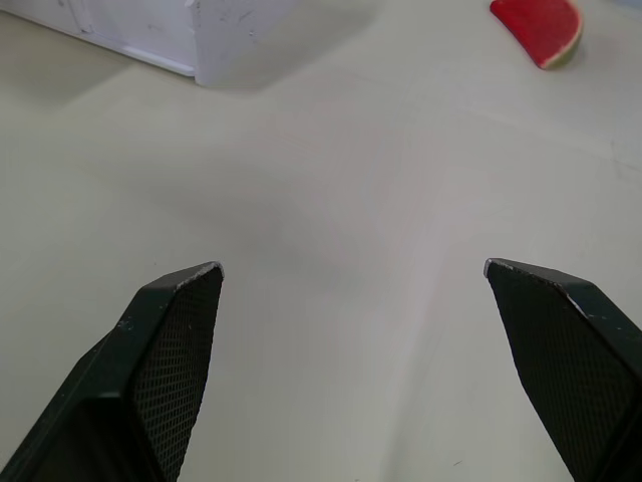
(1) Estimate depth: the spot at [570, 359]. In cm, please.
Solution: about 6.9 cm
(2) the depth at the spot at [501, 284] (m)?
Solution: about 0.097 m
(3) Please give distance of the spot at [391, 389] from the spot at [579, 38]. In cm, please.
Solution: about 42.3 cm
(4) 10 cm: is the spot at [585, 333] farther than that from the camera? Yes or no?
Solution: no
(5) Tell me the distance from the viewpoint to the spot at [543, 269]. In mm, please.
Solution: about 87 mm
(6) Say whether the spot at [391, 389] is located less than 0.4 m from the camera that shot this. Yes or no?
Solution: yes
